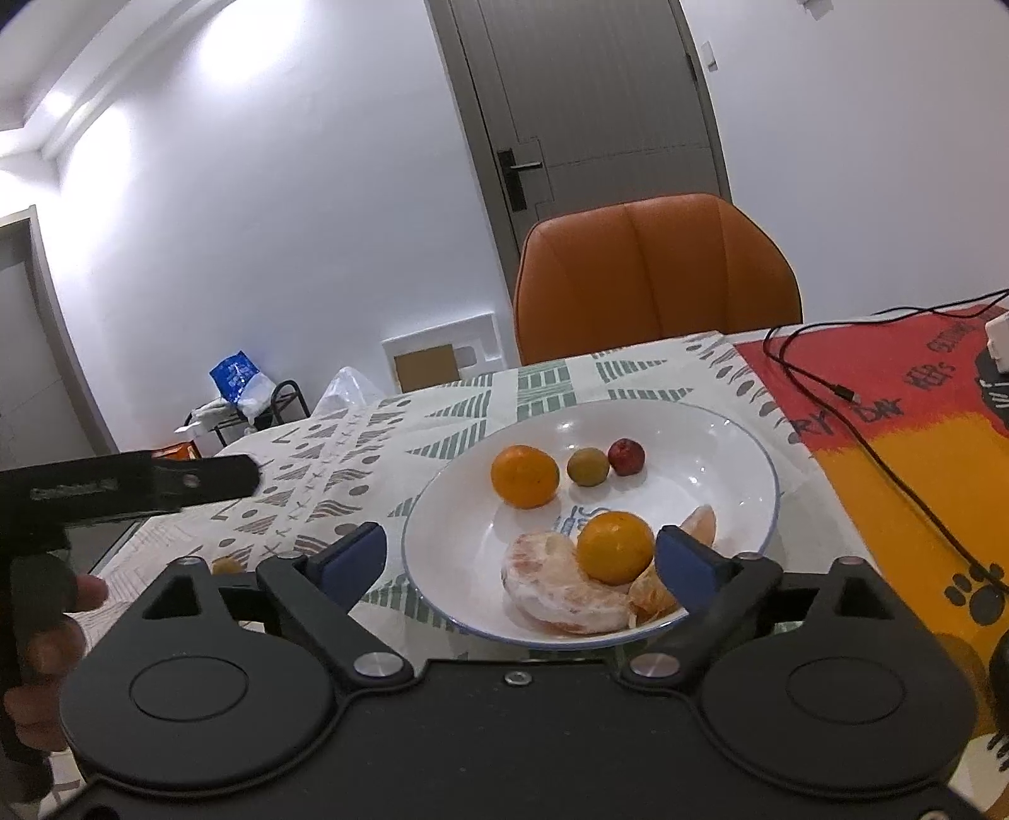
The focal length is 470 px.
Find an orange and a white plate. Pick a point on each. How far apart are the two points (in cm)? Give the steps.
Orange: pixel (523, 474), depth: about 28.8 cm
White plate: pixel (699, 456), depth: about 28.1 cm
Gap across the image: about 11.1 cm
Depth gap = 28.8 - 28.1 = 0.7 cm
Distance = sqrt(gap across the image^2 + depth gap^2) = sqrt(11.1^2 + 0.7^2) = 11.1 cm
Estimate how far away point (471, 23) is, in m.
1.27
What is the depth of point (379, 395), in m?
1.81
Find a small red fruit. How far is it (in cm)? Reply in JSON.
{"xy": [625, 453], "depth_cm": 30.5}
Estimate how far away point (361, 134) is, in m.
1.48
